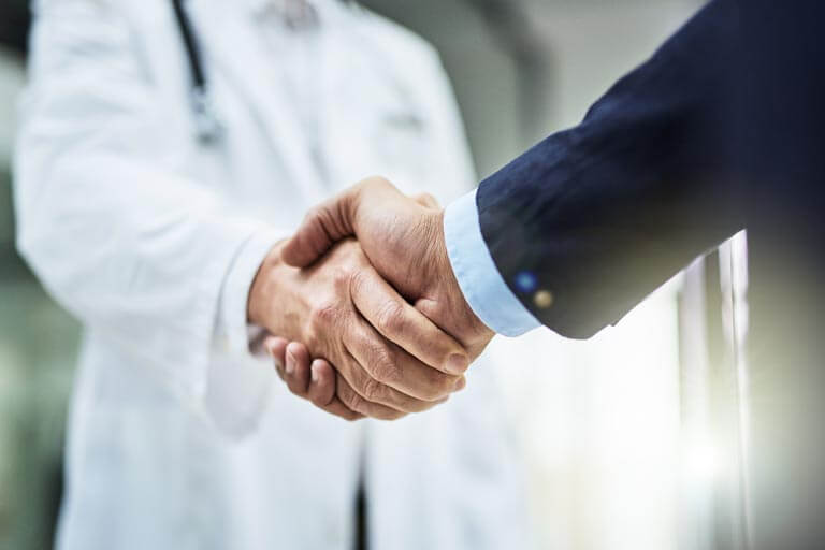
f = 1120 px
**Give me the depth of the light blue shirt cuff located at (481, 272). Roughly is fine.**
650 millimetres.

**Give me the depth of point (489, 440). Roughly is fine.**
946 millimetres.

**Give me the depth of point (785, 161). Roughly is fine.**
475 millimetres.

